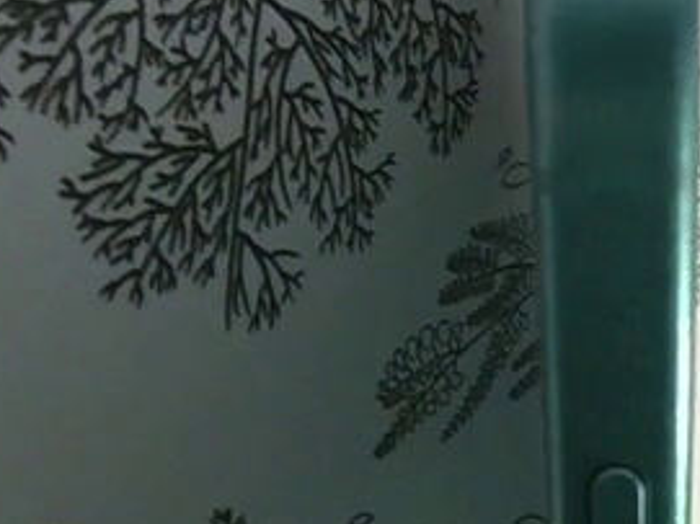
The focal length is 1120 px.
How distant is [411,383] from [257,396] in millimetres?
20

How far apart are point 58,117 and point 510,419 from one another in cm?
6.5

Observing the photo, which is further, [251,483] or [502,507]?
[502,507]

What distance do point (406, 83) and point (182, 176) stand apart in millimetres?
26

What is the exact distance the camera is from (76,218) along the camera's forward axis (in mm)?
82

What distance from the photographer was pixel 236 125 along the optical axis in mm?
91

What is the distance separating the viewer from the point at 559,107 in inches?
2.35

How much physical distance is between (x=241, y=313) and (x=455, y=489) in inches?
1.54

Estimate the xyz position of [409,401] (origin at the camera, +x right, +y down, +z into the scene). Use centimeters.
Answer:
(0.6, 1.4, 11.2)

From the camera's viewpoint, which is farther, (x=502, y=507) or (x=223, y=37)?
(x=502, y=507)

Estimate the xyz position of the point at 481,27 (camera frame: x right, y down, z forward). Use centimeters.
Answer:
(1.3, -2.3, 11.0)

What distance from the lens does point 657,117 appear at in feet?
0.192

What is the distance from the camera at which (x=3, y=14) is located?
3.01 inches

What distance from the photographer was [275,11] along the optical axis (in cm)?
9.2

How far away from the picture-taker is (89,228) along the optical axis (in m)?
0.083

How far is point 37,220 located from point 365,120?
1.24 inches

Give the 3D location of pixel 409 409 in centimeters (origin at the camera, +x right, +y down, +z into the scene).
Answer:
(0.6, 1.5, 11.3)

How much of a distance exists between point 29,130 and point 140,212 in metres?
0.010

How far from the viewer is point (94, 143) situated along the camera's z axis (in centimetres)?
8.3

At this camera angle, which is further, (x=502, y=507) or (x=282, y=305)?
(x=502, y=507)

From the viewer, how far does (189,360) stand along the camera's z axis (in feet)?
0.300
